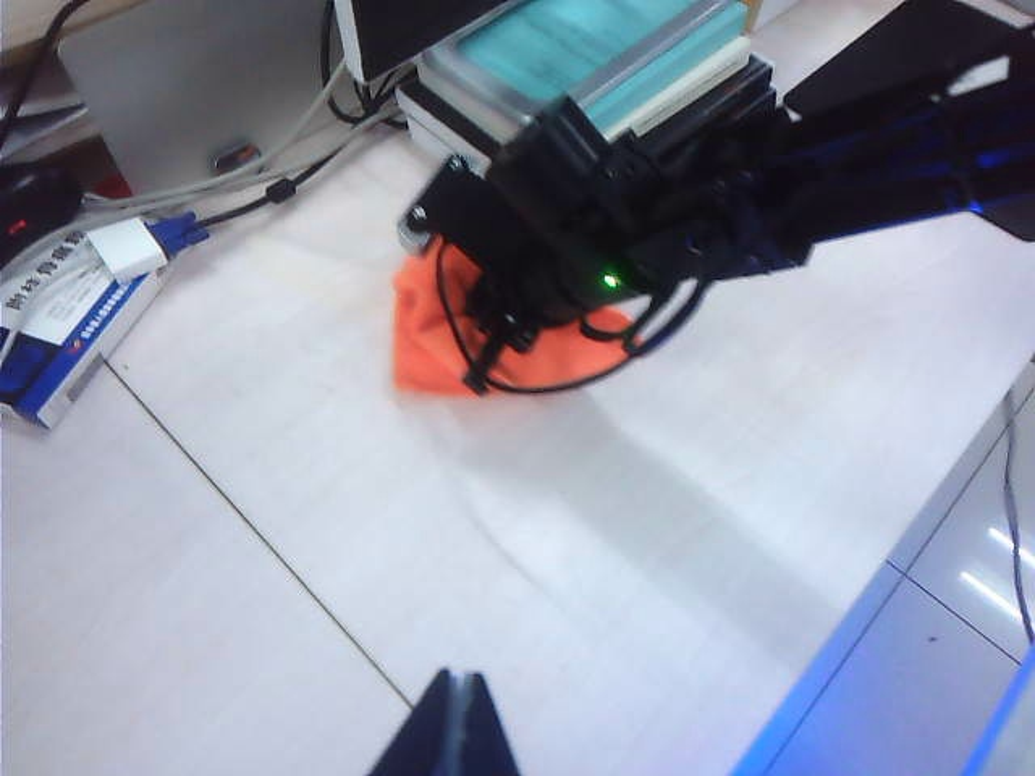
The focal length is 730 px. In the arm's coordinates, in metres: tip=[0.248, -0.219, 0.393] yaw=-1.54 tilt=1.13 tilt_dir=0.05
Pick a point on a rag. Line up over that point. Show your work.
Rag: pixel (426, 332)
Going straight down, the gripper lands: below the image
Offset right in the image ≈ -0.072 m
Offset up in the image ≈ 0.301 m
Image right, in the arm's axes = (cos(yaw), sin(yaw)) = (cos(-1.54), sin(-1.54)) = (0.031, -1.000)
Image up, in the arm's axes = (-sin(yaw), cos(yaw)) = (1.000, 0.031)
Move = offset right * image right + offset up * image up = -0.072 * (0.031, -1.000) + 0.301 * (1.000, 0.031) = (0.299, 0.081) m
New position = tip + move = (0.248, -0.219) + (0.299, 0.081) = (0.547, -0.138) m
Length of the move = sqrt(0.299^2 + 0.081^2) = 0.310 m
Already lined up (within 0.02 m)? 0.310 >= 0.02, so no
